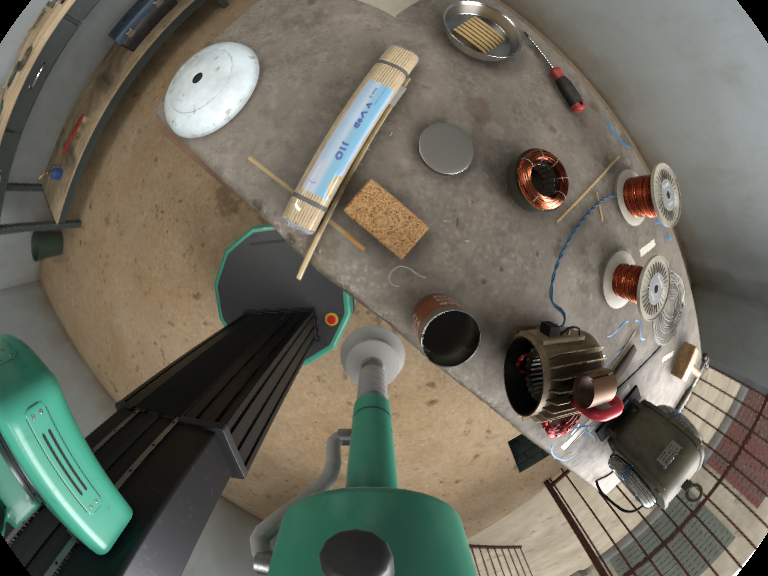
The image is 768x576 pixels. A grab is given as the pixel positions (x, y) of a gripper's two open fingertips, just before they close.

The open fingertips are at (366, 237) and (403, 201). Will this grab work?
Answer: Yes

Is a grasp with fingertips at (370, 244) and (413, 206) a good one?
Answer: Yes

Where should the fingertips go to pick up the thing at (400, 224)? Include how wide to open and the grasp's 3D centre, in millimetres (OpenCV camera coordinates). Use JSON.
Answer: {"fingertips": [[367, 240], [403, 198]], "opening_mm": 84, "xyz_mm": [2, -102, 398]}

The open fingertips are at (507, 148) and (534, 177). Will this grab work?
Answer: Yes

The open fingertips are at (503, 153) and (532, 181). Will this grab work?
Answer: Yes

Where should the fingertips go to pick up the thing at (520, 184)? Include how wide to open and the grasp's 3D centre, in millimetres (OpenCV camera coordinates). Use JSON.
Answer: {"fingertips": [[504, 201], [537, 185]], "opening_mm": 70, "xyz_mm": [214, -147, 372]}

